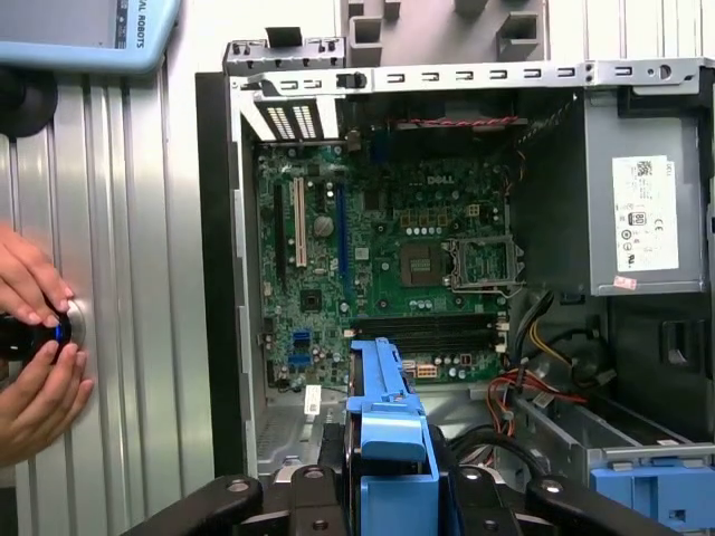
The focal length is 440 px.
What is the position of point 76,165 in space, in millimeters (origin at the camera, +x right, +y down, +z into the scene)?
(-288, -111, 449)

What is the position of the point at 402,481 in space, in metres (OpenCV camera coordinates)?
(0.012, 0.055, 0.115)

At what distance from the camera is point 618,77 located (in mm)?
283

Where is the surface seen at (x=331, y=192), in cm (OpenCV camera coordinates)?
(-2.5, -7.8, 42.4)

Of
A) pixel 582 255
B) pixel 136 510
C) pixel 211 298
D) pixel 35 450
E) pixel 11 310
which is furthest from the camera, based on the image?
pixel 136 510

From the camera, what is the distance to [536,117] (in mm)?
368

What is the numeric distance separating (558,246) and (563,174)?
2.17 inches

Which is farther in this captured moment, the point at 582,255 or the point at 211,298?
the point at 582,255

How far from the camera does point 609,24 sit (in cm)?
45.6

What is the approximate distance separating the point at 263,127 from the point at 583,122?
0.838 ft

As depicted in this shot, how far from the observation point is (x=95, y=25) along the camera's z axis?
41.7 cm

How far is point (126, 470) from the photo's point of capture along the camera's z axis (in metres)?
0.462

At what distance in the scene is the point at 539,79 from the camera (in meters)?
0.281

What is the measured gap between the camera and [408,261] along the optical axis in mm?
436

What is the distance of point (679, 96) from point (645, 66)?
3.1 centimetres

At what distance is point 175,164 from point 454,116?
0.297 metres

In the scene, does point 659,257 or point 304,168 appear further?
point 304,168

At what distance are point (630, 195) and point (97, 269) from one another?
48.4 cm

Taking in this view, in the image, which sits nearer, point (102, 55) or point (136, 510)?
point (102, 55)

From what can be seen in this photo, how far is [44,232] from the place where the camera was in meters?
0.449

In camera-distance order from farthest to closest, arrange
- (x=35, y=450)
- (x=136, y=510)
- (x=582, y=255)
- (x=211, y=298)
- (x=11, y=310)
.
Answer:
(x=136, y=510), (x=35, y=450), (x=11, y=310), (x=582, y=255), (x=211, y=298)

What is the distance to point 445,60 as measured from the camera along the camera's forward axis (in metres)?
0.449

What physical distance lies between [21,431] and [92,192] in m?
0.238
